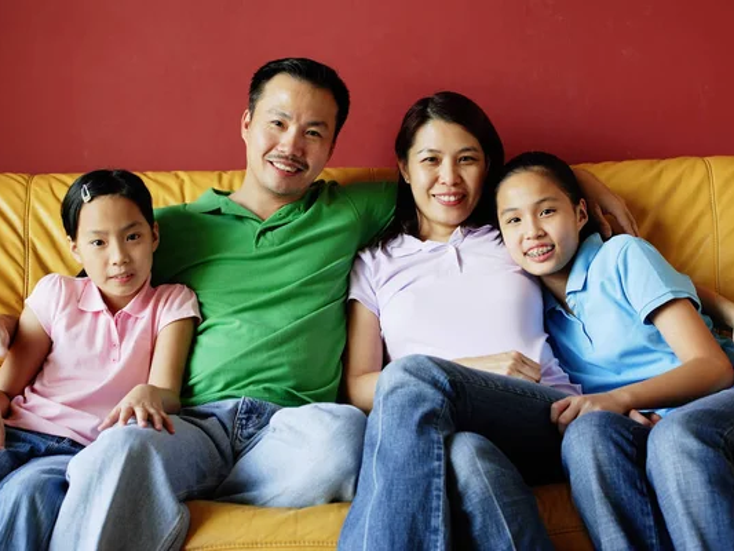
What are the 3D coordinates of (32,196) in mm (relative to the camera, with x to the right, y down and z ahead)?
(-788, -186, 1920)

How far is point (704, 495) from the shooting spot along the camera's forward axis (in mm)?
1131

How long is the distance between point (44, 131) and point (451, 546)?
1.62m

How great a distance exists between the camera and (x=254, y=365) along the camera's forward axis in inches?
63.0

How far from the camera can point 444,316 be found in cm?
166

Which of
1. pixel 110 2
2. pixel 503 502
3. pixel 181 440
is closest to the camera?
pixel 503 502

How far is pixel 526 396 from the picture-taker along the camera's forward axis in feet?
4.46

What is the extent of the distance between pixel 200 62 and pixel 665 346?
138cm

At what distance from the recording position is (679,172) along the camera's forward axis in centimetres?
194

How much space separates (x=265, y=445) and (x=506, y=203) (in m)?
0.69

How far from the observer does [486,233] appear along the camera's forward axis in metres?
1.80

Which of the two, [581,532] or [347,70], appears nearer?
[581,532]

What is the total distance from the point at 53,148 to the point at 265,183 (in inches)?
30.0

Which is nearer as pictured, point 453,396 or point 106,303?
point 453,396

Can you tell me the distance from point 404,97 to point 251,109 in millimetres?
522

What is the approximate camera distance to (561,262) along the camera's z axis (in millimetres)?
1630

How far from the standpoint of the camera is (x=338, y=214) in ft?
5.93

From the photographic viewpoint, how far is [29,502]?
122 cm

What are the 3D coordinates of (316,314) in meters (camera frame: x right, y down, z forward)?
(-0.10, 0.08, 1.67)

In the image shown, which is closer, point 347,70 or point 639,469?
point 639,469

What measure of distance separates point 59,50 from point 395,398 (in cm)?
147

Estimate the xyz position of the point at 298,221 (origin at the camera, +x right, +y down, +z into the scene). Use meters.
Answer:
(-0.15, -0.12, 1.76)

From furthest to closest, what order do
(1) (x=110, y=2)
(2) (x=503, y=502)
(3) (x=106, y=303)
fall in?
(1) (x=110, y=2) > (3) (x=106, y=303) > (2) (x=503, y=502)
